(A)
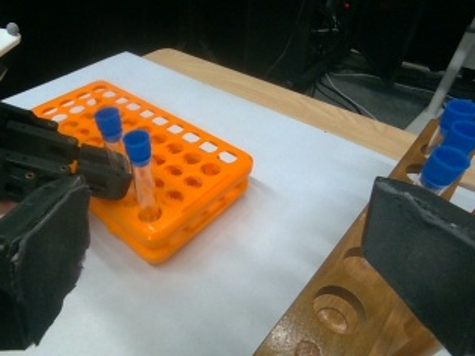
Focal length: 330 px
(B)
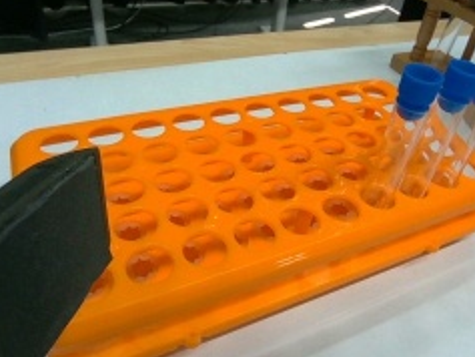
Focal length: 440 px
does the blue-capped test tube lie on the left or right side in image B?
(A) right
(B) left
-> A
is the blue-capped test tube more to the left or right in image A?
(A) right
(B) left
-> B
